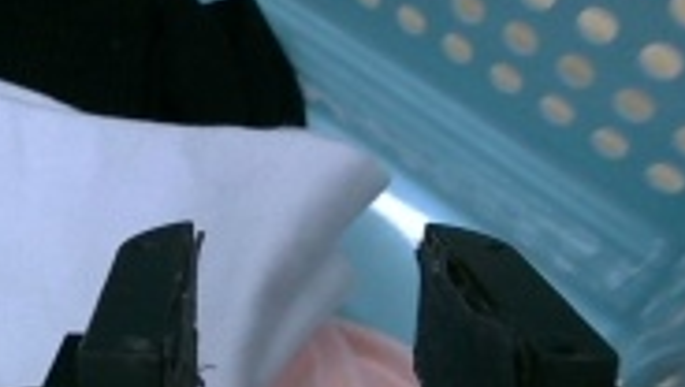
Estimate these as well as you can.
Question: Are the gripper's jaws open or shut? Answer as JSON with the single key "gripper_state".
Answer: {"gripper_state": "open"}

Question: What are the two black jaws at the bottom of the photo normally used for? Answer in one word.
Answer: Gripping

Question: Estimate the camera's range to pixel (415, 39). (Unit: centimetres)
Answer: Approximately 22.6 centimetres.

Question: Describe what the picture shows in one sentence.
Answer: A black two-fingered gripper is held open over a blue plastic basket with round holes, which contains white, black and pink items that look like cloth.

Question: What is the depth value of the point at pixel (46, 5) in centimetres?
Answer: Around 22.5 centimetres.

